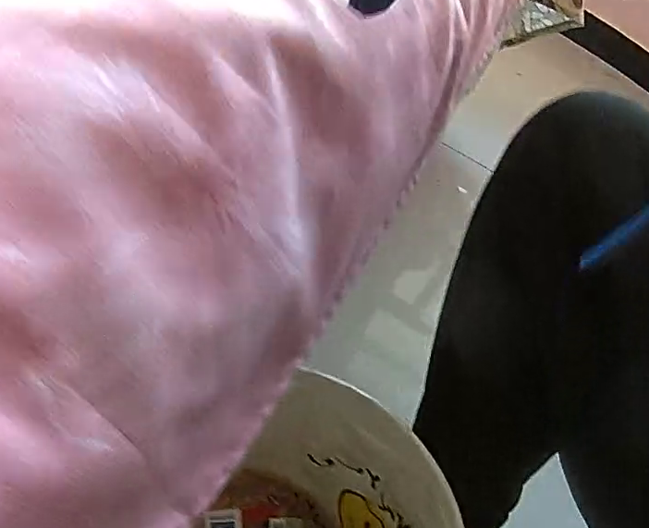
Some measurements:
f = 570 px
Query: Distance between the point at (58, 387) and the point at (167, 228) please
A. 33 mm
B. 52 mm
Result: B.
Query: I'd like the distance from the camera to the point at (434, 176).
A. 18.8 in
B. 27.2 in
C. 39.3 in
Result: C.
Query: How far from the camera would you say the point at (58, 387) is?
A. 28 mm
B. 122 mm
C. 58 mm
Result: B.
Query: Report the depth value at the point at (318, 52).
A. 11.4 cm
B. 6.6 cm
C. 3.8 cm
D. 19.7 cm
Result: D.
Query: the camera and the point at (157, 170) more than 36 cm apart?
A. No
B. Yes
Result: A.
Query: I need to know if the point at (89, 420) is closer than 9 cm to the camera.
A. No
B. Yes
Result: A.
